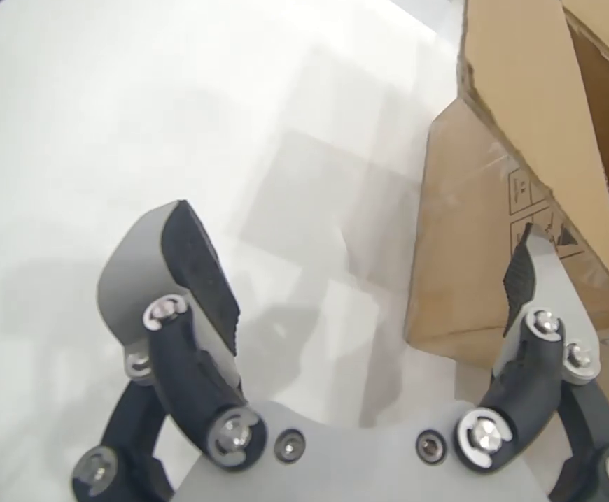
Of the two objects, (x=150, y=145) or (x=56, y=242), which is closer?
(x=56, y=242)

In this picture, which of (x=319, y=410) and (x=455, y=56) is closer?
(x=319, y=410)

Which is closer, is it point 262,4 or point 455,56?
point 262,4

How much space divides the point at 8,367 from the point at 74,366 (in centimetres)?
2.8

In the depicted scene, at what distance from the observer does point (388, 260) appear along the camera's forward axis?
27.6 centimetres

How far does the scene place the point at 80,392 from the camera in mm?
191

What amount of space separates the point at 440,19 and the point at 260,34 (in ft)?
5.750

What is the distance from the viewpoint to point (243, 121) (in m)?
0.266

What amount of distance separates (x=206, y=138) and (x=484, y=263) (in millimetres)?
213

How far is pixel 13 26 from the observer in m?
0.224

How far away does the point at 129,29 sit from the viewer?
0.831ft

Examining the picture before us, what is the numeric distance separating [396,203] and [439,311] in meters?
0.111

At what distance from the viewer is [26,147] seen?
8.30 inches

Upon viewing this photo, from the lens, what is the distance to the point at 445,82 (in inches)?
14.76

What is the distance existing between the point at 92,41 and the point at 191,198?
0.449ft

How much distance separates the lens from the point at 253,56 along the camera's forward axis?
0.941 ft

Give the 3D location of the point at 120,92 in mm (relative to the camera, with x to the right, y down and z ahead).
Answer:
(-128, -110, 239)

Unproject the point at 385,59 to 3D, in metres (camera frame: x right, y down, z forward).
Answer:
(0.089, -0.216, 0.347)

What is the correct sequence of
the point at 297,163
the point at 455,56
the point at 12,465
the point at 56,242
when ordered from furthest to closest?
1. the point at 455,56
2. the point at 297,163
3. the point at 56,242
4. the point at 12,465

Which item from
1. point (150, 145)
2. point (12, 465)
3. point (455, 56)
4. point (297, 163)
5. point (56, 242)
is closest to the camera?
point (12, 465)

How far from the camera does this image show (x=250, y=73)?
28.1 centimetres

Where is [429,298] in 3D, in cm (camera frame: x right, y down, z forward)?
(9.3, 3.6, 24.4)

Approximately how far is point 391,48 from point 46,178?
349 mm
